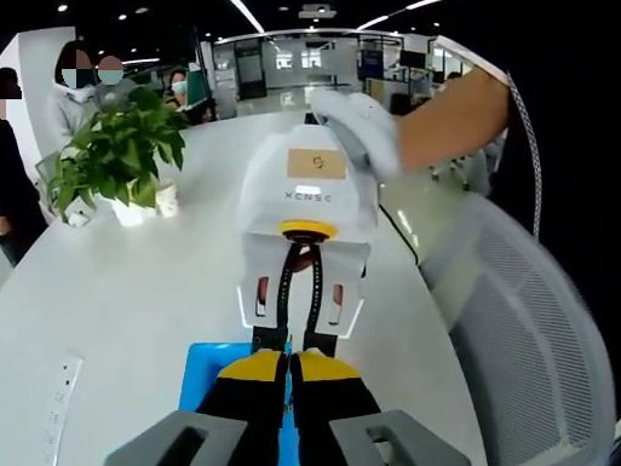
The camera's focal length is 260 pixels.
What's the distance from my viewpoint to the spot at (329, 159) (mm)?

109

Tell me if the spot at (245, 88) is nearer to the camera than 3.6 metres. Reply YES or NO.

NO

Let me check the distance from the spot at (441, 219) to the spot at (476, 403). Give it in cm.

173.6

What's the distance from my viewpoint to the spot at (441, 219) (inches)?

69.4

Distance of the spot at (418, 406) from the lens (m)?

0.232

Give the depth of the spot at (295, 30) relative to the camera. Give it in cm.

397.1

